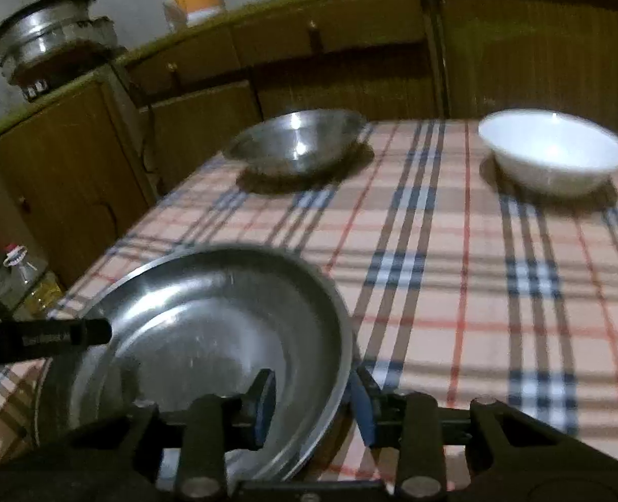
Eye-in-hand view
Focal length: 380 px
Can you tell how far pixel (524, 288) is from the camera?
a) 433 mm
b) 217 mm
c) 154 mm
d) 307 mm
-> b
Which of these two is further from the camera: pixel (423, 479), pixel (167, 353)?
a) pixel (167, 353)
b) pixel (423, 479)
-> a
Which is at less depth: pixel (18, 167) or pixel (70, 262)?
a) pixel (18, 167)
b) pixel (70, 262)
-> a
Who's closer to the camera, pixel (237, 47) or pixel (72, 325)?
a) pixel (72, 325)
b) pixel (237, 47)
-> a
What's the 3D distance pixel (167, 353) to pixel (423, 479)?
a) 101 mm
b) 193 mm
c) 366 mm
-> b
